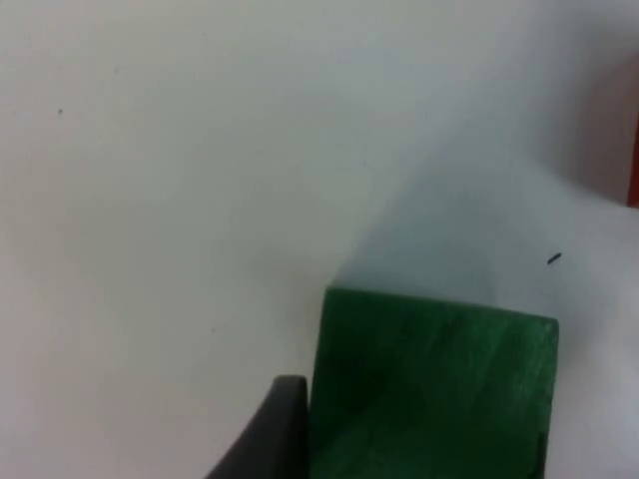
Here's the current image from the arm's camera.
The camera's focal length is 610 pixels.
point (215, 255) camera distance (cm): 17.3
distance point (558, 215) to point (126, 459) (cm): 13.8
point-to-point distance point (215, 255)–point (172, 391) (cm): 4.0
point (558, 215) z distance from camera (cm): 17.1
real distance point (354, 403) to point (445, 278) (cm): 6.1
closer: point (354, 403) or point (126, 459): point (354, 403)
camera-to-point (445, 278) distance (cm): 17.1
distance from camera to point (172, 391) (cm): 17.1
